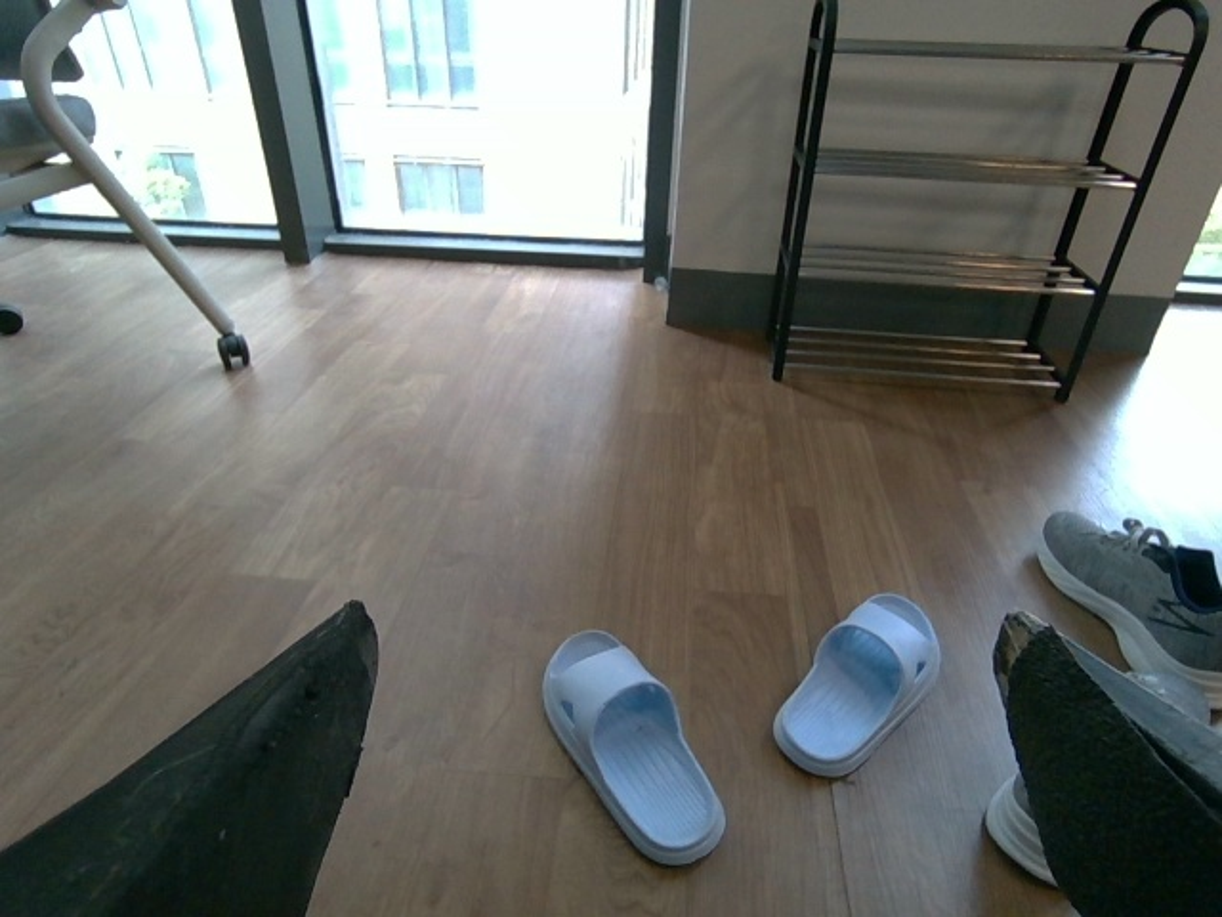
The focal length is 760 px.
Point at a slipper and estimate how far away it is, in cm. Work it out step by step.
Location: (613, 715)
Opposite edges: (588, 781), (678, 717)
Size in the image = √((678 − 588)² + (781 − 717)²) = 110 px
Actual size ≈ 9.4 cm
Distance from the camera = focal length × actual size ÷ size in the image = 760 × 9.4 ÷ 110 = 64.9 cm
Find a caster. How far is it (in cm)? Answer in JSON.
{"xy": [231, 344], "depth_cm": 134.3}
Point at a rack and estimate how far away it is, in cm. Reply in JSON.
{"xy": [986, 362], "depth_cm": 131.3}
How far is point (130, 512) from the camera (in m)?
0.95
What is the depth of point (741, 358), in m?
1.34
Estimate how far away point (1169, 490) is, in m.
0.98
